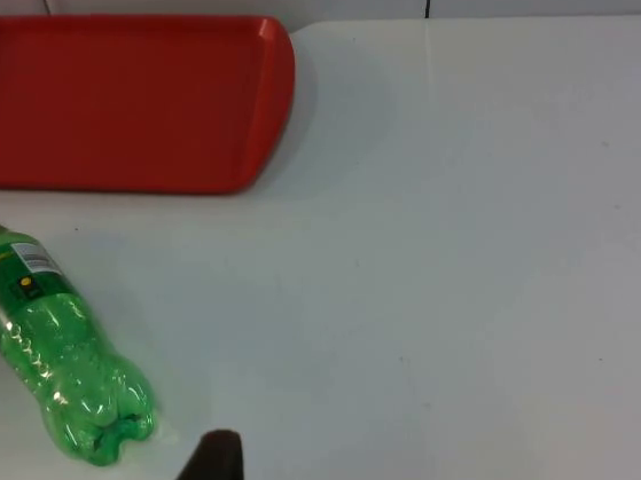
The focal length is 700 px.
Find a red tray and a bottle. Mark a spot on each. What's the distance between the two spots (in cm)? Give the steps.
Red tray: at (145, 103), depth ≈ 65.4 cm
Bottle: at (94, 398), depth ≈ 40.2 cm
Gap across the image ≈ 23.6 cm
Depth gap = 65.4 - 40.2 = 25.2 cm
Total distance = √(gap across the image² + depth gap²) = √(23.6² + 25.2²) = 34.5 cm
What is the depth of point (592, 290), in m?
0.487
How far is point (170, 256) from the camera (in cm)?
53.2
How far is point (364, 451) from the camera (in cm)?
41.9
